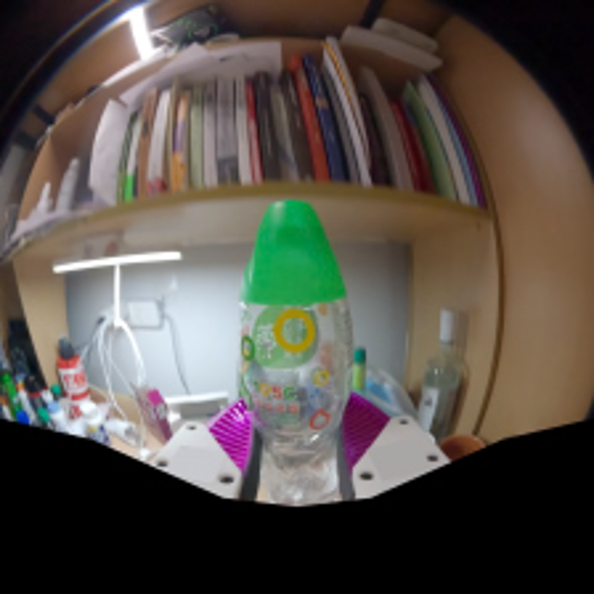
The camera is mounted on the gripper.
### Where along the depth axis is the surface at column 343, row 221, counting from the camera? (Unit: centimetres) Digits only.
33.6

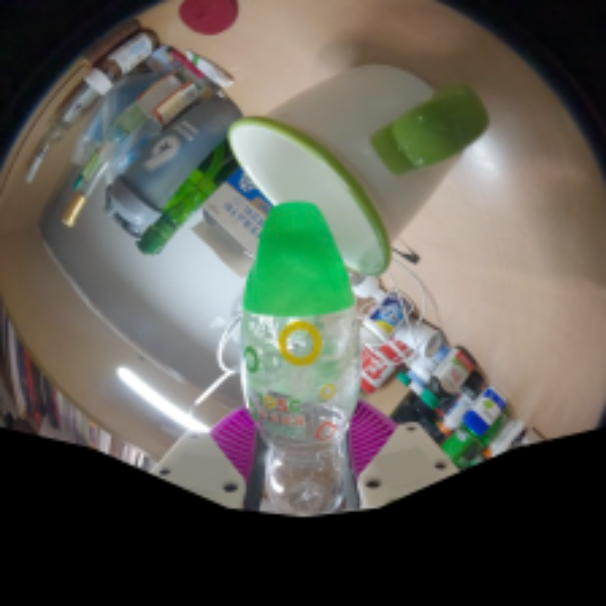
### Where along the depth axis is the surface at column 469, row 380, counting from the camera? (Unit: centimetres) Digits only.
34.6

